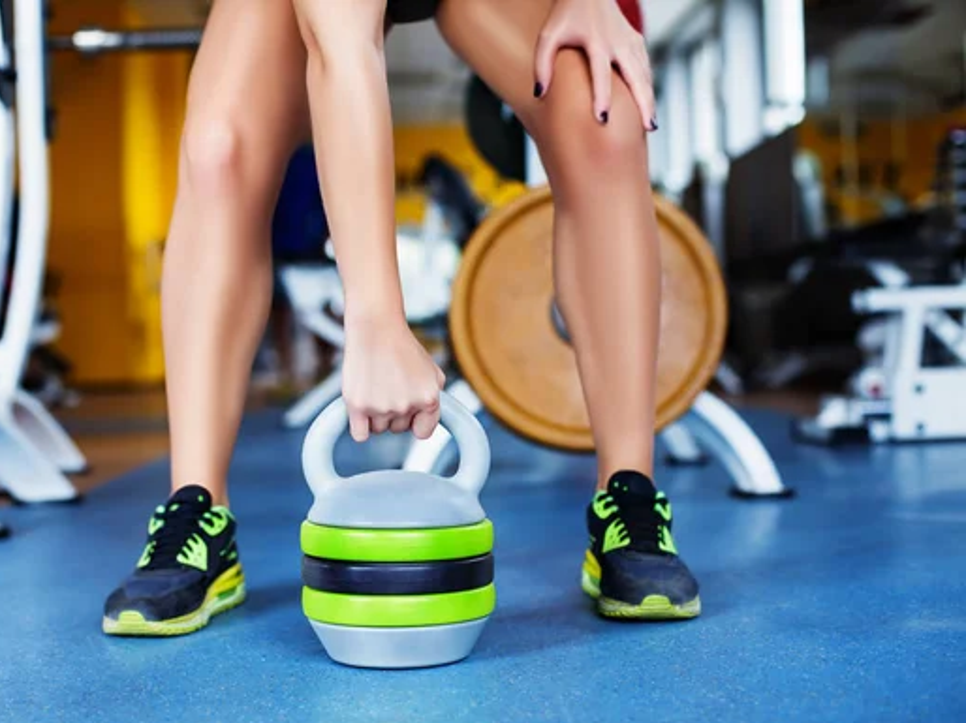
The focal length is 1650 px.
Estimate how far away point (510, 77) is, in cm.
187.3
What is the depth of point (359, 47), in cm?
165.3
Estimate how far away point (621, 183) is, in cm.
181.3
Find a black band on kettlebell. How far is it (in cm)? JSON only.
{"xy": [397, 577], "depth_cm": 155.3}
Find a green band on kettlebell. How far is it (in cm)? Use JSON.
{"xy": [399, 607], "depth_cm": 156.4}
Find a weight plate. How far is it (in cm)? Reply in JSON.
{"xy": [536, 342], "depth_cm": 252.4}
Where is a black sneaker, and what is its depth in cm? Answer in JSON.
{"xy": [179, 571], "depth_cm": 176.7}
